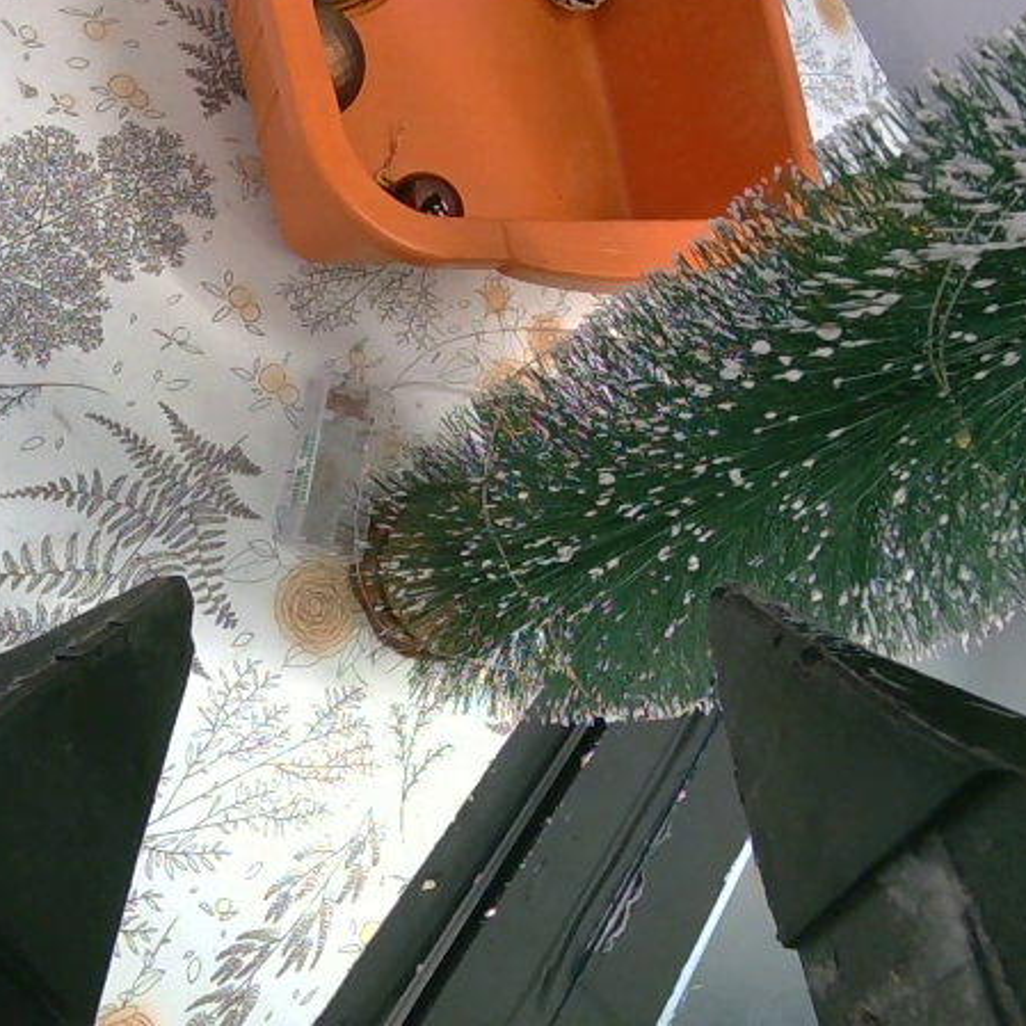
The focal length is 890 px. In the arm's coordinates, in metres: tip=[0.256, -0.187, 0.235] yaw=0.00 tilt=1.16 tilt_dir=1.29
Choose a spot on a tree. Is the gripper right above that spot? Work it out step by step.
Tree: at (892, 414)
Spot straight below the gripper: (127, 640)
Offset right in the image ≈ 0.066 m
Offset up in the image ≈ 0.033 m
Image right, in the arm's axes = (cos(yaw), sin(yaw)) = (cos(0.00), sin(0.00)) = (1.000, 0.000)
Image up, in the arm's axes = (-sin(yaw), cos(yaw)) = (0.000, 1.000)
Move = offset right × image right + offset up × image up = 0.066 × (1.000, 0.000) + 0.033 × (0.000, 1.000) = (0.066, 0.033) m
Goal = tip + move = (0.256, -0.187) + (0.066, 0.033) = (0.322, -0.154) m
Length of the move = √(0.066² + 0.033²) = 0.074 m
Lined up (within 0.02 m)? 0.074 ≥ 0.02, so no
